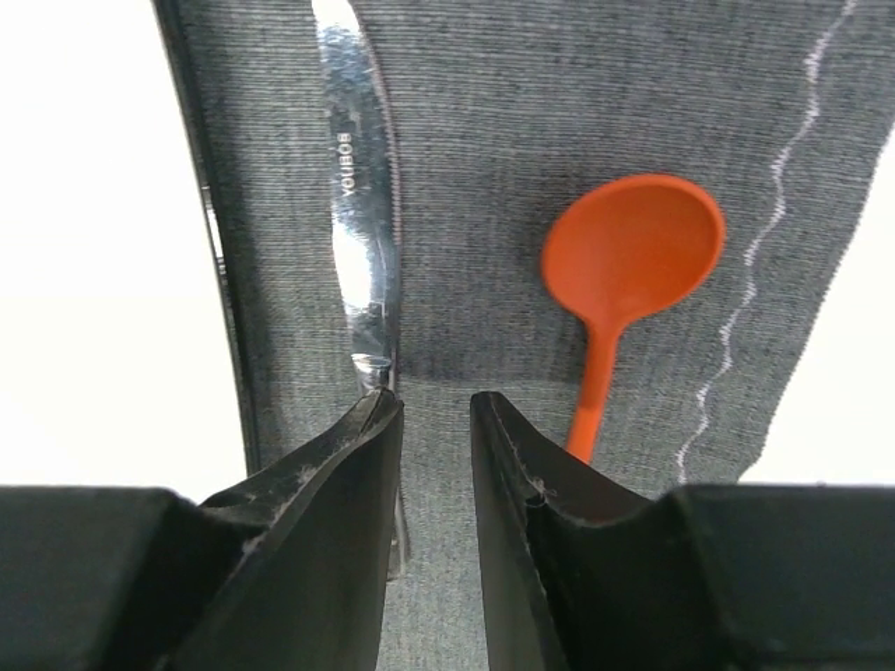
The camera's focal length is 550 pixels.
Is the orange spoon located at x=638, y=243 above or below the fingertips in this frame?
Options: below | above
above
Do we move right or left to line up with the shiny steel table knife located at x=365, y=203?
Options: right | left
left
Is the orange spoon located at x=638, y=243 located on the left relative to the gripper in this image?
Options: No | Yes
No
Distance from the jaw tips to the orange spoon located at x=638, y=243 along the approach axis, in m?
0.015 meters
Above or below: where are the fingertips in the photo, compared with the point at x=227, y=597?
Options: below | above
above
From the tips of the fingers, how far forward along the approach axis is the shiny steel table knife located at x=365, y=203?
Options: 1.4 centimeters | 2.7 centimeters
2.7 centimeters
